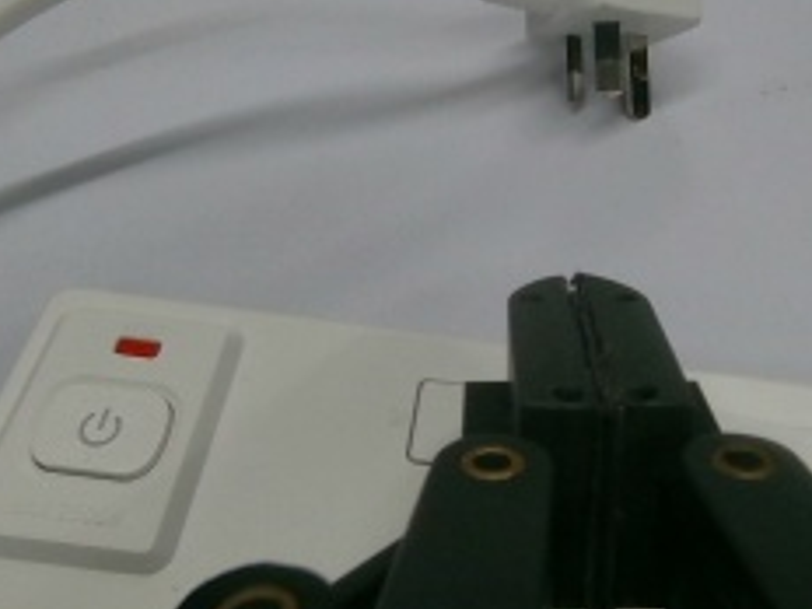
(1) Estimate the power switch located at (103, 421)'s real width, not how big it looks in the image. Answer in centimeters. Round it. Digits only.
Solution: 2
